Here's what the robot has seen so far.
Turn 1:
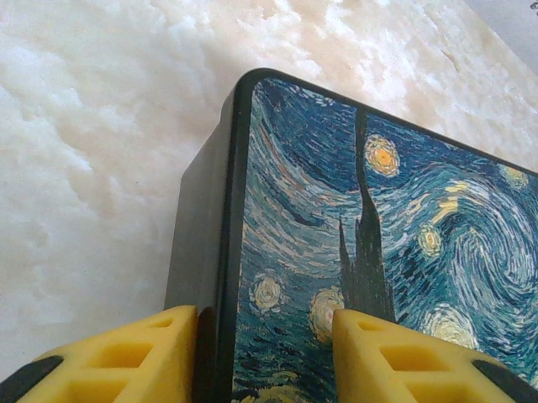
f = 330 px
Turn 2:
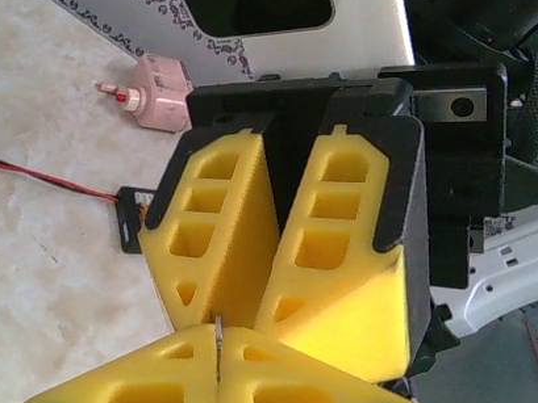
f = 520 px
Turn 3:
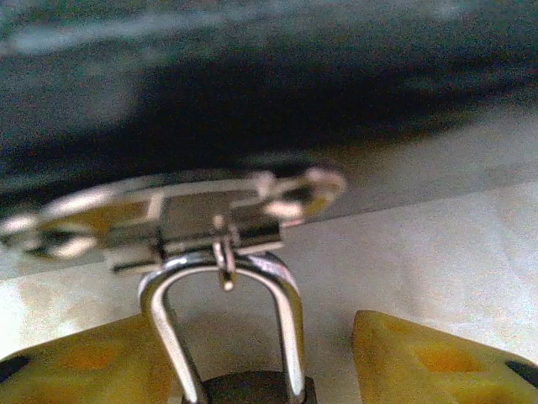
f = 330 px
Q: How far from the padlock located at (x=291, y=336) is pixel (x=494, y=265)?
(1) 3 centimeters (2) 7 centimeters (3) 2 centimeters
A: 2
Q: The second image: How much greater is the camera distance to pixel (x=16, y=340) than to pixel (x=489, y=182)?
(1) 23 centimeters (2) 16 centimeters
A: 1
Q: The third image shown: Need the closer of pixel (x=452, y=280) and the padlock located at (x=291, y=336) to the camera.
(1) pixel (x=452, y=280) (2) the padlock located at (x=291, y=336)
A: 2
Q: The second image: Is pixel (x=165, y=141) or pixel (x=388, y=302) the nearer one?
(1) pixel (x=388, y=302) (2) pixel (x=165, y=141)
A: 1
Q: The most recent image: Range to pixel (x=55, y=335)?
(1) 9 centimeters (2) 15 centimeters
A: 1
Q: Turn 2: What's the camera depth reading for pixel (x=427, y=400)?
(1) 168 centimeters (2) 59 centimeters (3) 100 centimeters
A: 2
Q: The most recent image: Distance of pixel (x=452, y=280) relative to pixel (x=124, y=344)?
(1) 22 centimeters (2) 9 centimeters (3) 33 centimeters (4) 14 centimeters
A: 2
